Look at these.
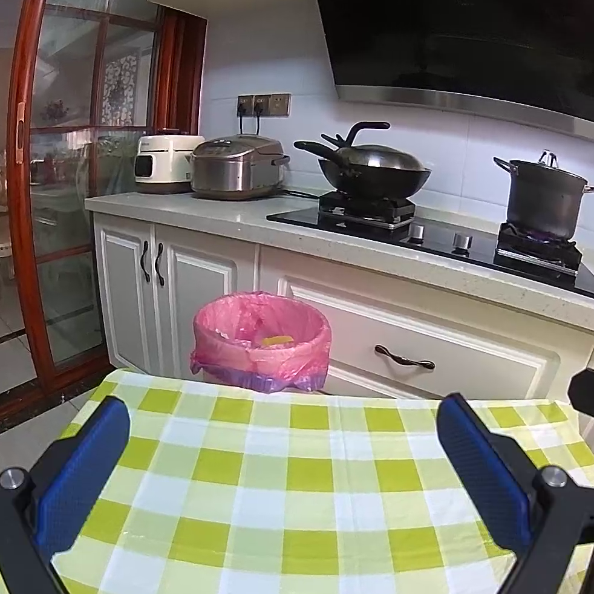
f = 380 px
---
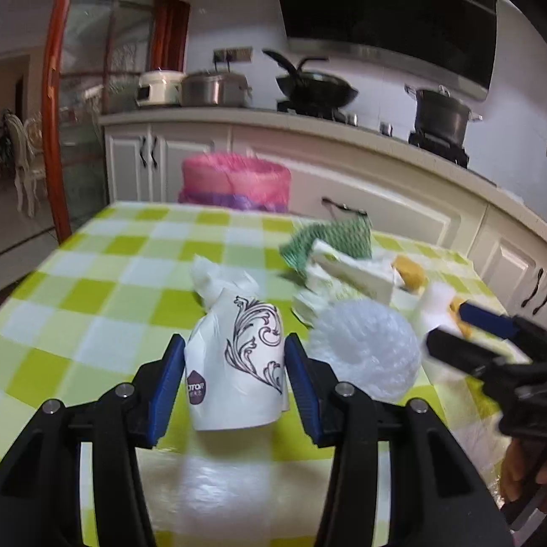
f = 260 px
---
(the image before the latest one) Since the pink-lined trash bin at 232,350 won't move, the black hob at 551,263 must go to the left in the image to meet it.
